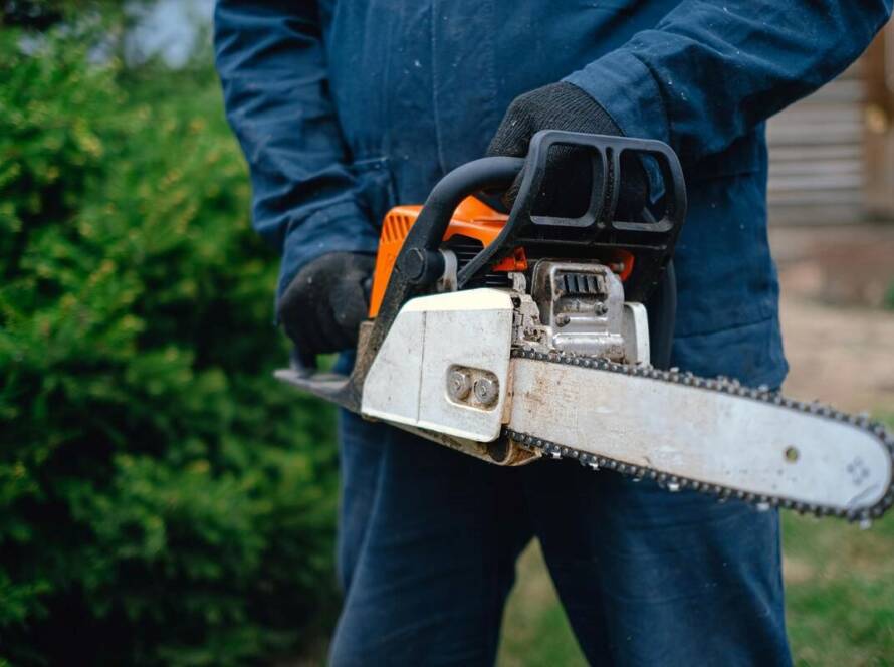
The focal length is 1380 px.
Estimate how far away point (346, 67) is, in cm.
136.5
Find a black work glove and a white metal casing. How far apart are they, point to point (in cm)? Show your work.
Black work glove: pixel (566, 160), depth ≈ 108.7 cm
White metal casing: pixel (435, 357), depth ≈ 112.5 cm
Difference across the image ≈ 18.6 cm
Depth difference = 112.5 - 108.7 = 3.8 cm
Straight-line distance = √(difference across the image² + depth difference²) = √(18.6² + 3.8²) = 19.0 cm
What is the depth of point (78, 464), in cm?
170.0
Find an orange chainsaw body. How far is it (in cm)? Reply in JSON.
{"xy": [460, 225], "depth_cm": 117.0}
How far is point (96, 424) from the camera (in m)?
1.694
